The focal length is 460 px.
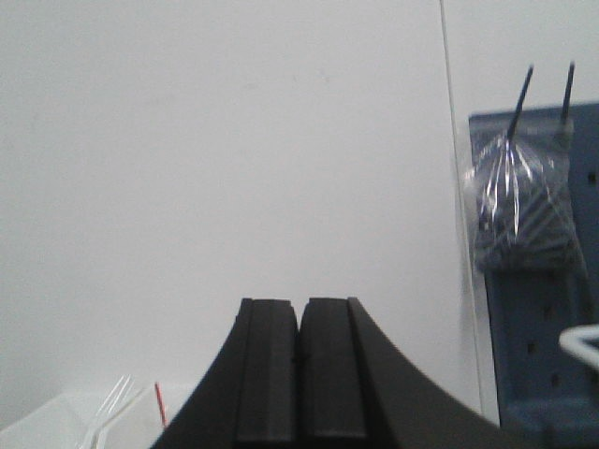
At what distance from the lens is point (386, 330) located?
843 millimetres

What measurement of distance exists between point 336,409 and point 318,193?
2.604 feet

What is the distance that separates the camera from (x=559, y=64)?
2.892ft

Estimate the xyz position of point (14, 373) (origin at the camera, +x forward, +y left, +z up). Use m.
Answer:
(0.855, 0.521, -0.303)

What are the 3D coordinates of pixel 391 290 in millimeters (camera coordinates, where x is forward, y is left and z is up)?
(857, -173, -151)

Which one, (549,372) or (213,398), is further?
(549,372)

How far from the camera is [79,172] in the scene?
0.876 metres

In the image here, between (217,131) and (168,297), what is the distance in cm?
32.6

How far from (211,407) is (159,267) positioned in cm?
83.0

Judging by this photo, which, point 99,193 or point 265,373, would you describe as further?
point 99,193

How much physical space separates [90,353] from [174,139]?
0.424 meters

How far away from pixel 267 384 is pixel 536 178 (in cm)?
86.1

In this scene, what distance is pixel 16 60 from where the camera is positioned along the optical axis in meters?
0.895

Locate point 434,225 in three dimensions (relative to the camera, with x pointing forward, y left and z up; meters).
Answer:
(0.862, -0.254, -0.031)

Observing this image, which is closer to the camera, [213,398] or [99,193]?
[213,398]

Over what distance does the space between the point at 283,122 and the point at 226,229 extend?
23.0 cm

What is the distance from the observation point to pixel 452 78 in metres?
0.881

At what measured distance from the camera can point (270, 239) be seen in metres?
0.865

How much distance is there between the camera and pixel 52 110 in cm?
88.5

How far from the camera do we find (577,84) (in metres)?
0.880

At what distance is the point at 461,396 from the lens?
0.841m
